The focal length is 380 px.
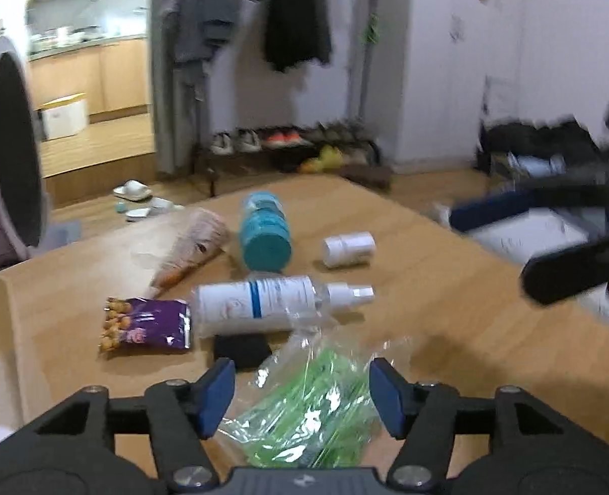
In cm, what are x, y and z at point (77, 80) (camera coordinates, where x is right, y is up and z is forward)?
(-192.2, 147.5, 254.8)

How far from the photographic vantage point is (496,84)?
7.049ft

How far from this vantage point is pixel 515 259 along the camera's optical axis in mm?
532

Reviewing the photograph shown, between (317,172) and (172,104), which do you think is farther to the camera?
(317,172)

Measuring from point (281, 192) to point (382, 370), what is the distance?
1.299 feet

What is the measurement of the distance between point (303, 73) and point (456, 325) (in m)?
2.04

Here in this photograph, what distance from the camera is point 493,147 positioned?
1388 millimetres

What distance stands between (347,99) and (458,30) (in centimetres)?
83.8

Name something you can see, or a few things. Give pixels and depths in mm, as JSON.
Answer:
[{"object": "wooden table", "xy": [483, 323], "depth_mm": 280}, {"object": "patterned cone packet", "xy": [192, 253], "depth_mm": 321}, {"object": "teal bottle", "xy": [264, 235], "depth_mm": 313}, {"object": "white spray bottle", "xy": [267, 303], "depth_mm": 247}, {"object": "small white bottle", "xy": [350, 250], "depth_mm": 338}, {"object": "purple snack packet", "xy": [146, 331], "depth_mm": 244}]

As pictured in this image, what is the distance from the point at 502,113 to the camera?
7.544 ft

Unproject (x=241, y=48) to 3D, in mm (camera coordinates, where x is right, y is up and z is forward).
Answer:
(-334, 1077, 1793)

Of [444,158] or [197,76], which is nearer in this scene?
[197,76]

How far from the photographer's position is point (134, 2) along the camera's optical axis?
8.944 feet

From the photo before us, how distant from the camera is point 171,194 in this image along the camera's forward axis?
5.736ft

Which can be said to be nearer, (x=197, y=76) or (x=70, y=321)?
(x=70, y=321)

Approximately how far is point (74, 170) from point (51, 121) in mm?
1134

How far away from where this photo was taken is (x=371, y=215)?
1.469 feet

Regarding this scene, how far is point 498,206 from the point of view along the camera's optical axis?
0.660 feet
